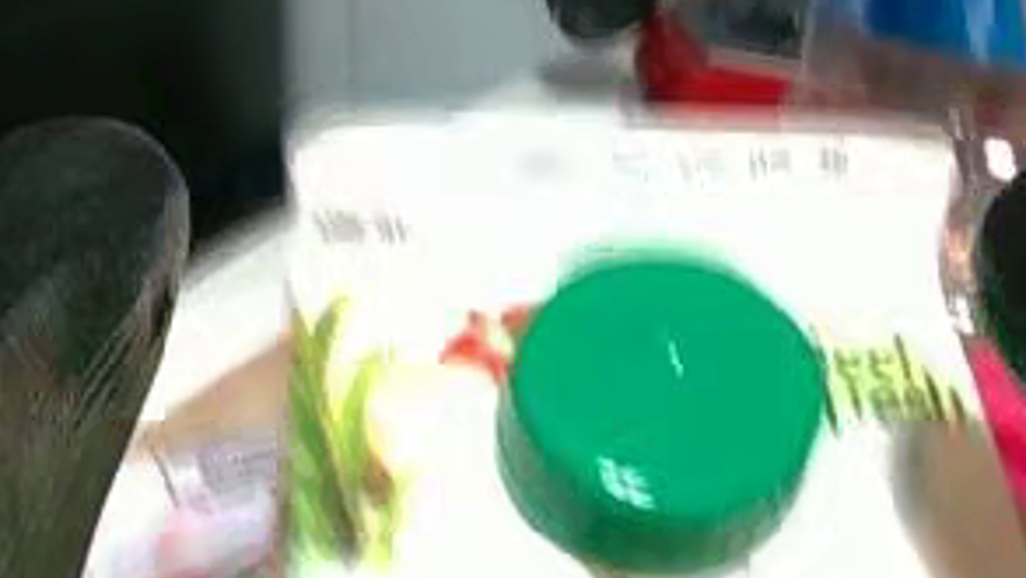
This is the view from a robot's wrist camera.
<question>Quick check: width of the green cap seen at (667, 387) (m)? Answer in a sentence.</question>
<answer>To grasp the green cap seen at (667, 387), the gripper must open about 0.024m.</answer>
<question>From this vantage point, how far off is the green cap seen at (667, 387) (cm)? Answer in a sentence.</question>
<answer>The green cap seen at (667, 387) appears at a camera distance of 11.6cm.</answer>
